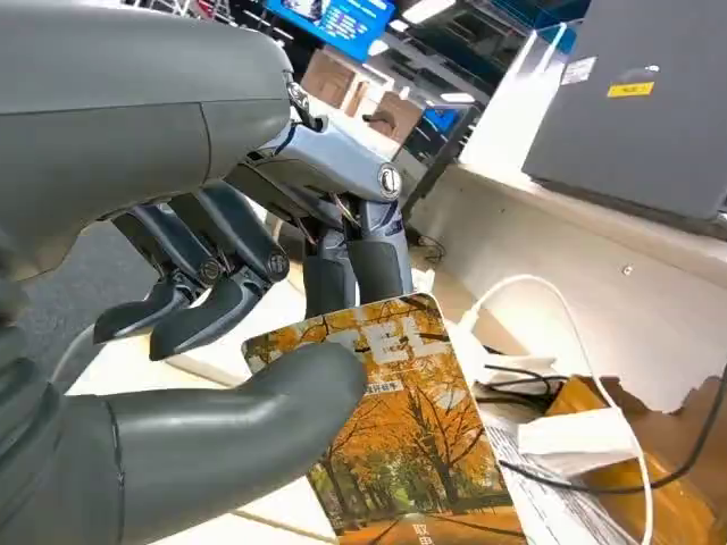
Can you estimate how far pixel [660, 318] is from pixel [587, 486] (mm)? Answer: 369
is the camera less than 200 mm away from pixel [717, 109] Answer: no
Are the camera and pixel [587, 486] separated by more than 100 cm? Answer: no
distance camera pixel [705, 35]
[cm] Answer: 46.2
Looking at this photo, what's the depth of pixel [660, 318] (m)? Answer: 0.725
